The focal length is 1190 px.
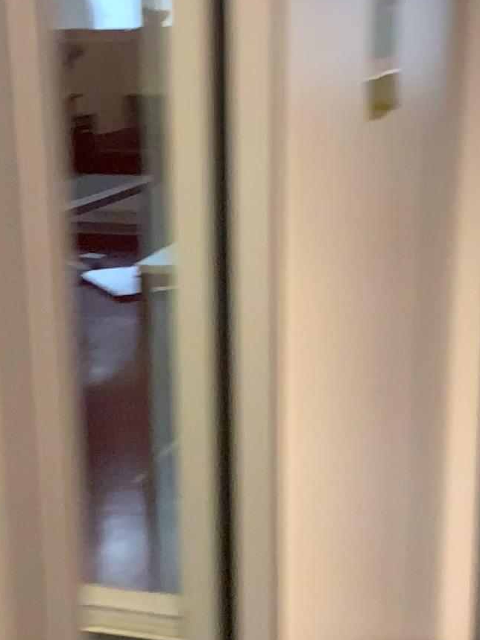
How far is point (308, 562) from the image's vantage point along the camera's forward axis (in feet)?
4.04

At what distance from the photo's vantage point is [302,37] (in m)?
0.98

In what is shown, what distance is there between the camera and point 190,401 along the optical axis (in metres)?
0.99

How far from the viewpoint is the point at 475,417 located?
2.64 metres

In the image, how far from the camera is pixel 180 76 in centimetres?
86

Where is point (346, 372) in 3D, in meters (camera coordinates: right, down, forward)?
(0.13, 0.07, 1.48)

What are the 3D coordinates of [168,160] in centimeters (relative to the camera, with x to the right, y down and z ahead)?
(-6, -12, 93)

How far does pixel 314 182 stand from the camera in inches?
44.2

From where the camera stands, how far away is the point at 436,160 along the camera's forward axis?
2439 millimetres

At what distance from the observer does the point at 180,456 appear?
0.99m

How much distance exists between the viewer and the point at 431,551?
2633 millimetres
